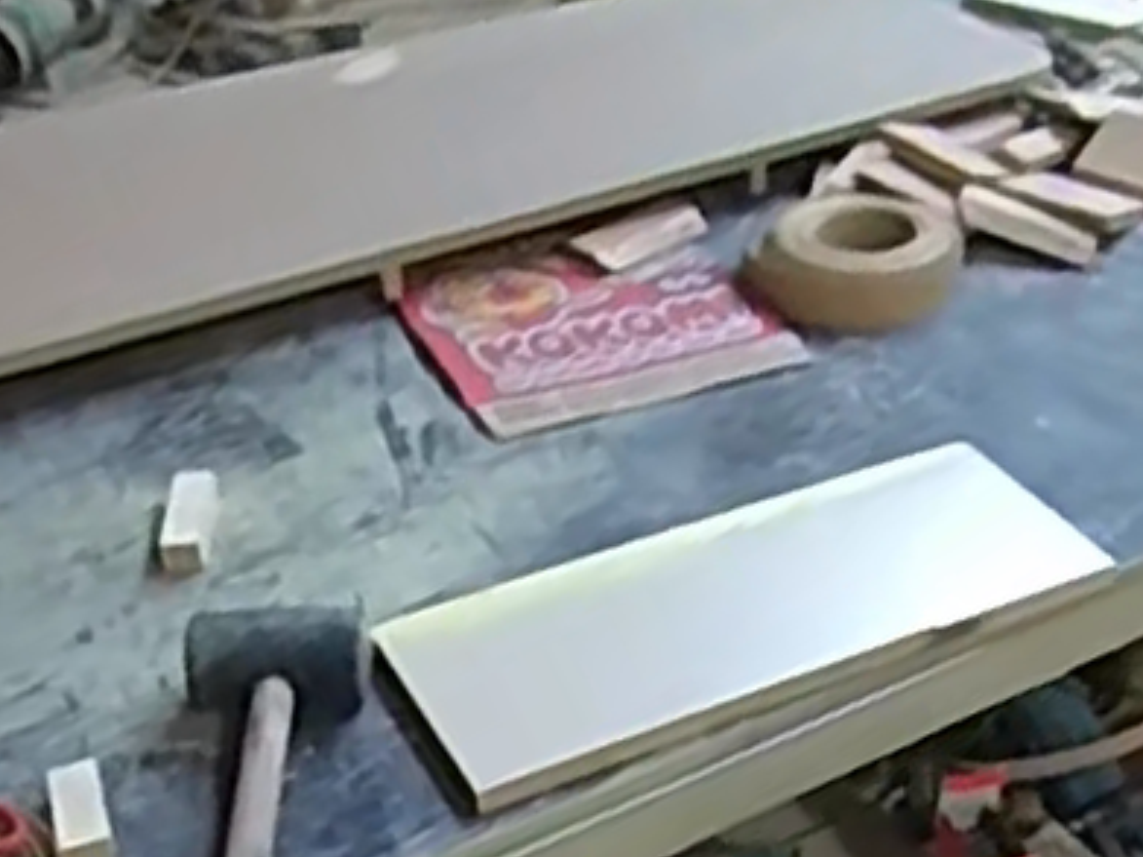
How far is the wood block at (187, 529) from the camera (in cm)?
135.3
